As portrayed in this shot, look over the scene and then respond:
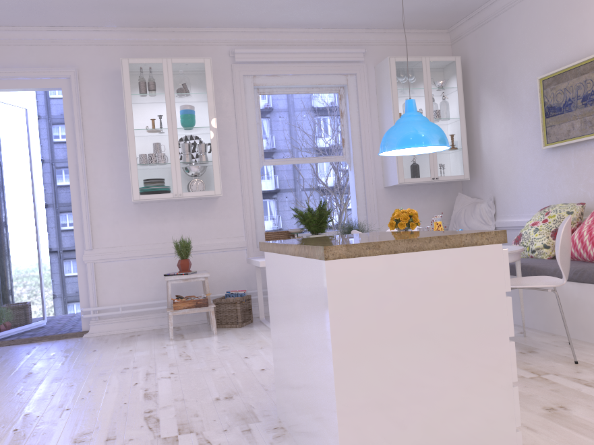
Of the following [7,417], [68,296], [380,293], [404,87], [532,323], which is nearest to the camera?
[380,293]

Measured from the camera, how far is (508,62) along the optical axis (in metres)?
5.70

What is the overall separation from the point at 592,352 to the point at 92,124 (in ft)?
15.4

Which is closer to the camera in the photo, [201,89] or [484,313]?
[484,313]

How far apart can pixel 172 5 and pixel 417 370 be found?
443 cm

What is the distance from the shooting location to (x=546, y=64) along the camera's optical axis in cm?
516

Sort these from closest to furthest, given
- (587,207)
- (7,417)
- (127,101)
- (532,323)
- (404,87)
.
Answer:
(7,417), (532,323), (587,207), (127,101), (404,87)

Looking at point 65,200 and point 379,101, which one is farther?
point 65,200

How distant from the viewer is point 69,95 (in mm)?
5795

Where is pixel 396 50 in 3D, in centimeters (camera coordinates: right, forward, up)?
(109, 655, 189)

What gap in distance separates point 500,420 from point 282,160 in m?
4.63

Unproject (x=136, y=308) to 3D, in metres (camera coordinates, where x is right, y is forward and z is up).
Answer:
(-1.56, 5.85, -0.84)

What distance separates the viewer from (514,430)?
2021 millimetres

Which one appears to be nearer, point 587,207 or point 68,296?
point 587,207

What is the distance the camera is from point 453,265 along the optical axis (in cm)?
198

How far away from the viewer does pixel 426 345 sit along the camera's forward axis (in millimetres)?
1950

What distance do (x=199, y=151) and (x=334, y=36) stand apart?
199 centimetres

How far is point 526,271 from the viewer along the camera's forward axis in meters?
4.35

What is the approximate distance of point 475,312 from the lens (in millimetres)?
1994

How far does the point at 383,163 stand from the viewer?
21.2ft

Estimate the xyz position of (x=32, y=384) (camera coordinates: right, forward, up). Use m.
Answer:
(-1.74, 3.97, -1.07)

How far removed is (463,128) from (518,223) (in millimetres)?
1217

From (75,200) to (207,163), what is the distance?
52.6 inches
